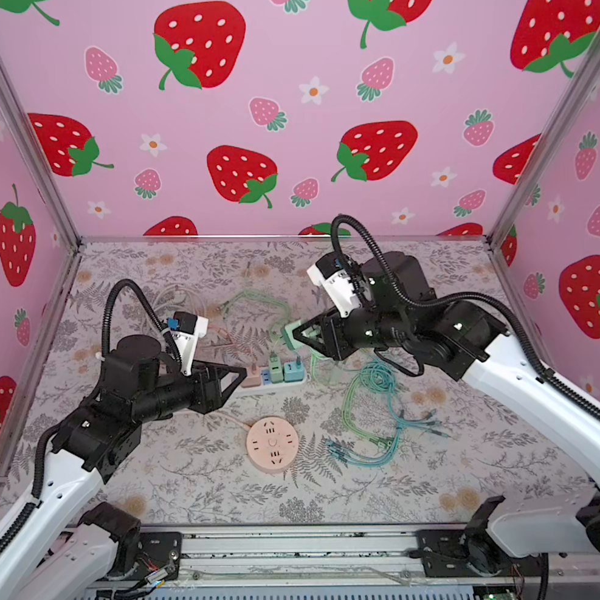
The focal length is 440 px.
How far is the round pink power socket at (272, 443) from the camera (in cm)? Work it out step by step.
Opposite edges: (245, 443), (298, 443)
Physical size ≈ 10.1 cm
Size in the image = 298 − 245 = 53 px
Distance = focal length × physical size ÷ size in the image = 440 × 10.1 ÷ 53 = 83.8 cm
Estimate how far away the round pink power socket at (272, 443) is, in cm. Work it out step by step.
Opposite edges: (272, 417), (272, 469)
Physical size ≈ 9.6 cm
Size in the image = 469 − 417 = 52 px
Distance = focal length × physical size ÷ size in the image = 440 × 9.6 ÷ 52 = 81.2 cm
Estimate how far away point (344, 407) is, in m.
0.926
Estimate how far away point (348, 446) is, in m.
0.879
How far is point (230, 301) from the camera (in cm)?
110.8
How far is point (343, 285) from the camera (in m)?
0.640
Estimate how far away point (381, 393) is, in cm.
94.4
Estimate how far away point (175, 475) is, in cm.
84.9
